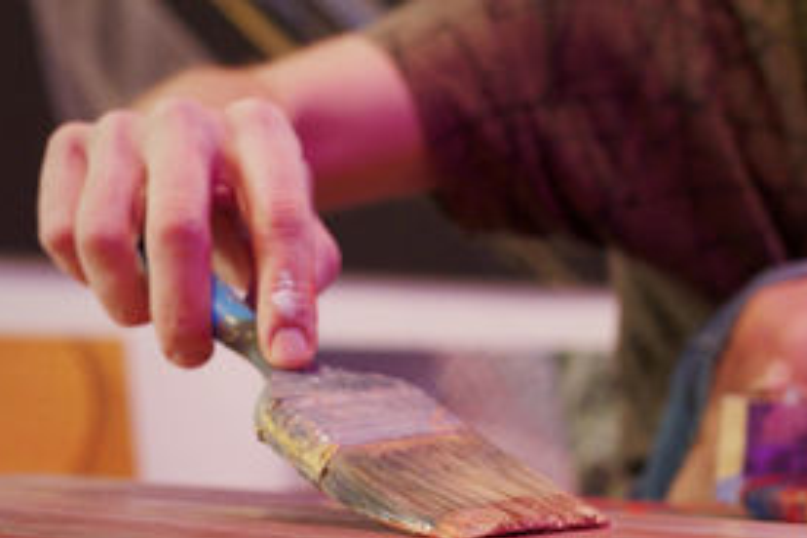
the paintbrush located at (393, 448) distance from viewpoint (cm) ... 66.2
